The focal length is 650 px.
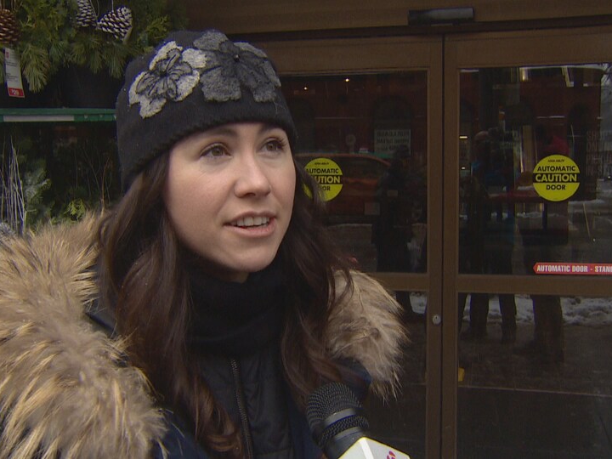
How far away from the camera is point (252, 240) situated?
132 cm

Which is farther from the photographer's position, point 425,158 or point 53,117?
point 425,158

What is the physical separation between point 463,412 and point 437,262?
3.29 feet

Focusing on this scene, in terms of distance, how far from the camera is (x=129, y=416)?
1191mm

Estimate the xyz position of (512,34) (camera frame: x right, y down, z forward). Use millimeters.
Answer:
(1039, -983, 3287)

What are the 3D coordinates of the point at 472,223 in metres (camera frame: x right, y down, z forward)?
(0.91, -0.03, 3.57)

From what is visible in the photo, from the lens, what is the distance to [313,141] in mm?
3758

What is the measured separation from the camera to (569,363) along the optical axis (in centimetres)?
399

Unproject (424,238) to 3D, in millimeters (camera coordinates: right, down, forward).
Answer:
(652, 49, 3587)

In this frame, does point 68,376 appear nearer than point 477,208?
Yes

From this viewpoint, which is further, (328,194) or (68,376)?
(328,194)

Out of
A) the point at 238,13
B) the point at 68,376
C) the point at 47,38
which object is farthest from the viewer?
the point at 238,13

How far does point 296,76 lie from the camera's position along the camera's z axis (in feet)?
11.8

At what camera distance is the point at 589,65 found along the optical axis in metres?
3.29

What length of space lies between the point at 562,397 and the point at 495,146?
1.71 m

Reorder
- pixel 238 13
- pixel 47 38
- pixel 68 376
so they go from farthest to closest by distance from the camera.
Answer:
pixel 238 13, pixel 47 38, pixel 68 376

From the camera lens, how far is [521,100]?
3.49 metres

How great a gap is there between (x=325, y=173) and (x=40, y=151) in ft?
5.00

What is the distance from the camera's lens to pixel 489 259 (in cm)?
357

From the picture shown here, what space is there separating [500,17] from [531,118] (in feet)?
1.98

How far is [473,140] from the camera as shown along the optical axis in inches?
138

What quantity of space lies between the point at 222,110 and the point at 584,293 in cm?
268

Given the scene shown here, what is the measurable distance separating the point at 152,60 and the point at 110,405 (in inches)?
27.3
